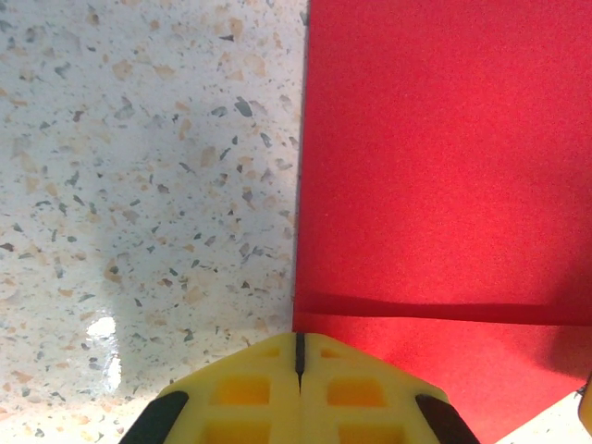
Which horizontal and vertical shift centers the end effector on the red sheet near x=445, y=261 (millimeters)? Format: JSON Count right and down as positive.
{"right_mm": 44, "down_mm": -13}
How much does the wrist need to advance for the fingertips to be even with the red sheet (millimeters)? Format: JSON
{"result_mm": 25}
